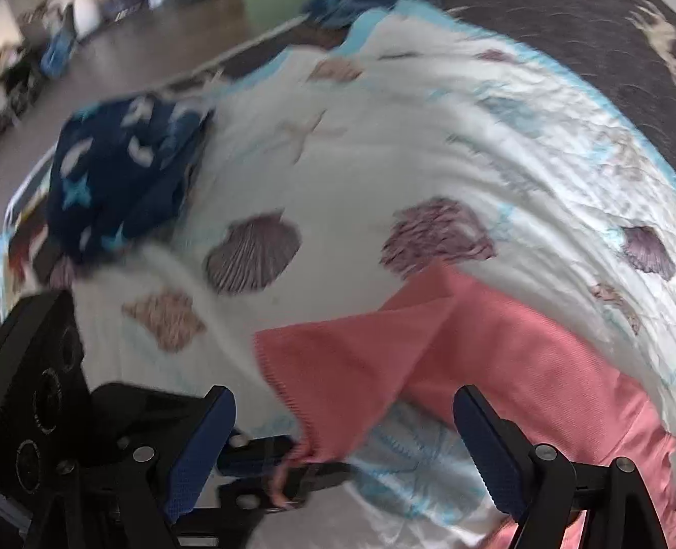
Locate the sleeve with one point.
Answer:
[344,369]

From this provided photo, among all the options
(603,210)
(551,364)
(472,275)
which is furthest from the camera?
(603,210)

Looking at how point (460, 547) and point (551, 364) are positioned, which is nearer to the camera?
point (460, 547)

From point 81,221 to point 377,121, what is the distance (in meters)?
0.399

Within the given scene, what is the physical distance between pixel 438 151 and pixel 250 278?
0.833 feet

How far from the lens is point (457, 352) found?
8.38 inches

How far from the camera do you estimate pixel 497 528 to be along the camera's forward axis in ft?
0.447

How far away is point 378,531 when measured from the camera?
149 millimetres

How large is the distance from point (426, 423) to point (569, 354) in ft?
0.422

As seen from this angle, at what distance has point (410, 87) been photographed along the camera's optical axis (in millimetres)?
407

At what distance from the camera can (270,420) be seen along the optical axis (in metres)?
0.221

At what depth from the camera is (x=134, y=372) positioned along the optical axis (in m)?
0.278

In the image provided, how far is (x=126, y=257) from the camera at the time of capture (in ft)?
1.145

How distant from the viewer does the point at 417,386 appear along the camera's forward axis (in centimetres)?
19.9

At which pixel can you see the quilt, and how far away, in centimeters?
(395, 166), 33.3 centimeters

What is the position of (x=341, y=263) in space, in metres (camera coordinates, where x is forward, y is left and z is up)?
(0.292, -0.003, 0.011)

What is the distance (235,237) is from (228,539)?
0.309 meters

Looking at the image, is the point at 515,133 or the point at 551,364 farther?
the point at 515,133

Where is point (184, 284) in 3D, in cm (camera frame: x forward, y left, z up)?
(32.3, 17.1, -0.9)
